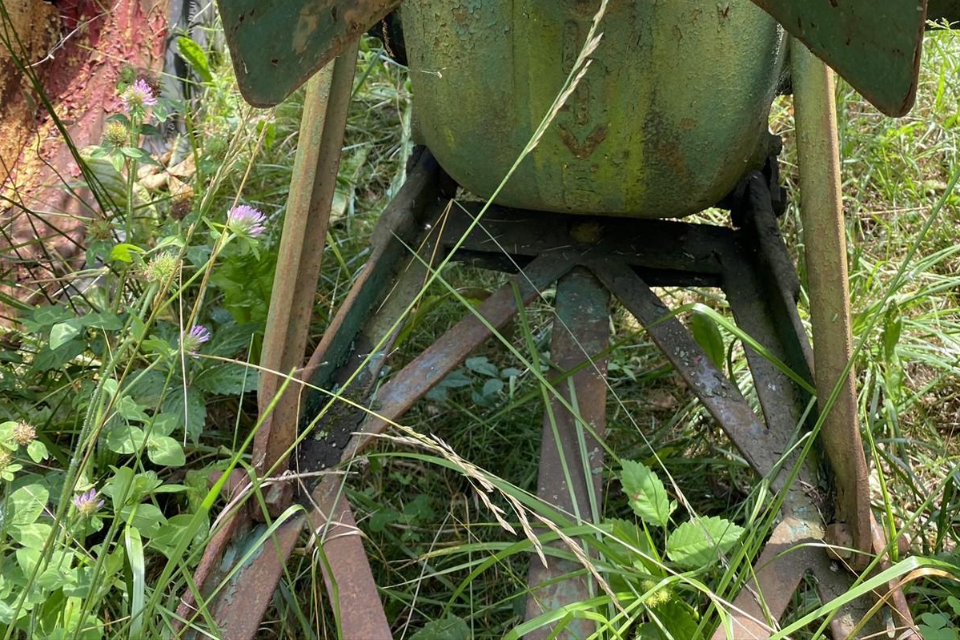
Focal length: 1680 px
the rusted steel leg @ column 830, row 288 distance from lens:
102.6 cm.
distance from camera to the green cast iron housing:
99.9 cm.
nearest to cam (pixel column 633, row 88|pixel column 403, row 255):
Pixel column 633, row 88.
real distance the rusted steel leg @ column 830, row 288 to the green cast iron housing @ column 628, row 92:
17.3 cm.
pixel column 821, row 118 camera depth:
101.8 cm.
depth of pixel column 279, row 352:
103.8 cm.
